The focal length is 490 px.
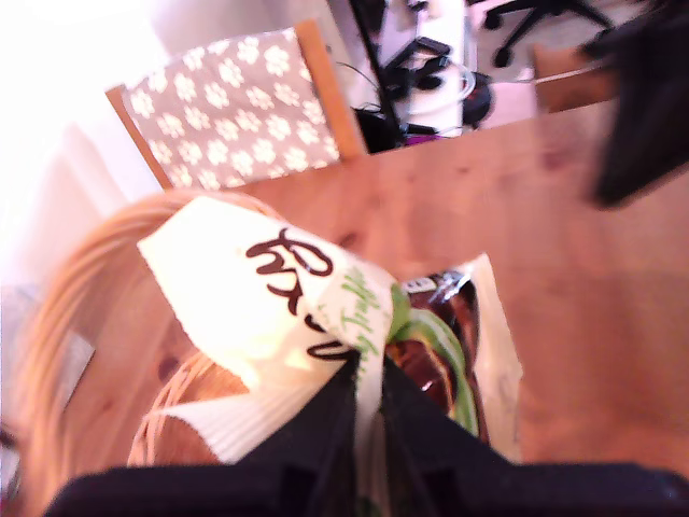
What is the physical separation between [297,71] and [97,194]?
0.355 m

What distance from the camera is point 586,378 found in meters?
0.353

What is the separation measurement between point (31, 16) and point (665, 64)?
74.6 cm

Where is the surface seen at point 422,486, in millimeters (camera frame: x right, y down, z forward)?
(11, 34, 75)

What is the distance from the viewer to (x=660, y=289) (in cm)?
37.9

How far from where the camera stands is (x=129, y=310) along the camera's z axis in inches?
23.78

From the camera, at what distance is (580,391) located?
34.8cm

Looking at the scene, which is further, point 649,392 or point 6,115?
point 6,115

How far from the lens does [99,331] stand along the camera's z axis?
0.598m

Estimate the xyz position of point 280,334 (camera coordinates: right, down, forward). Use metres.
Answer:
(-0.018, 0.018, 0.124)

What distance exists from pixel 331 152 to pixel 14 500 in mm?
521

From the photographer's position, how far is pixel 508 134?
0.574 m

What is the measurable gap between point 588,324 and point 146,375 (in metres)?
0.428

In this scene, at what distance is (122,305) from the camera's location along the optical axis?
24.29 inches

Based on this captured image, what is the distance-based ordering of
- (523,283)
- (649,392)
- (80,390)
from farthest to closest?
(80,390) > (523,283) > (649,392)

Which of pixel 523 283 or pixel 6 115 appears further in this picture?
pixel 6 115

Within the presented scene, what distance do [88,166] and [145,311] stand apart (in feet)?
0.880

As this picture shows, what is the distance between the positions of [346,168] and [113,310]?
0.348 metres

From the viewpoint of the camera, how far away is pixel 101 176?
73.3 centimetres

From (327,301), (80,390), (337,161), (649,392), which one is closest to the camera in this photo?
(327,301)

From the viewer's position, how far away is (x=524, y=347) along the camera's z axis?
15.18 inches

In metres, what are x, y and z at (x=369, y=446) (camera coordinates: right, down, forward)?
(0.004, 0.040, 0.109)

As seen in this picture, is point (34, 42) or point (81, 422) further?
point (34, 42)
